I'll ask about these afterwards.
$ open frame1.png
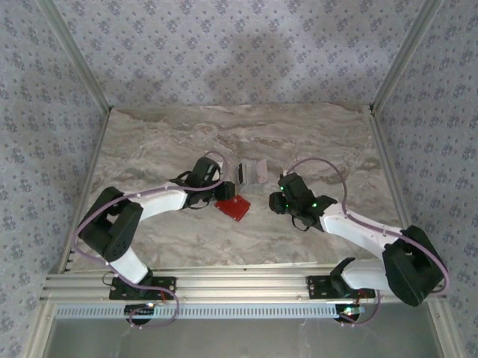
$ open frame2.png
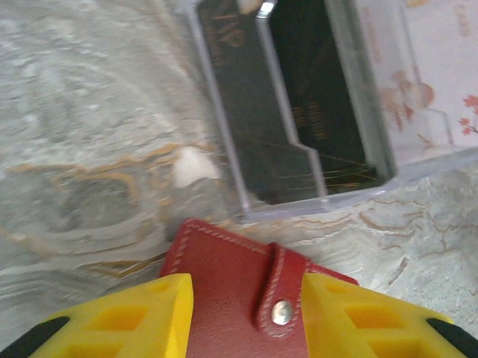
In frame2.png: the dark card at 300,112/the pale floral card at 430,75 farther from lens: The pale floral card.
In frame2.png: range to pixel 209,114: 0.139 m.
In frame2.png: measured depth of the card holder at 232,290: 0.117 m.
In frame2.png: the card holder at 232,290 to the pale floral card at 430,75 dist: 0.131 m.
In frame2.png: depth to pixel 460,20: 0.129 m.
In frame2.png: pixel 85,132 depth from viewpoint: 0.115 m.
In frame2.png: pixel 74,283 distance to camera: 0.110 m.
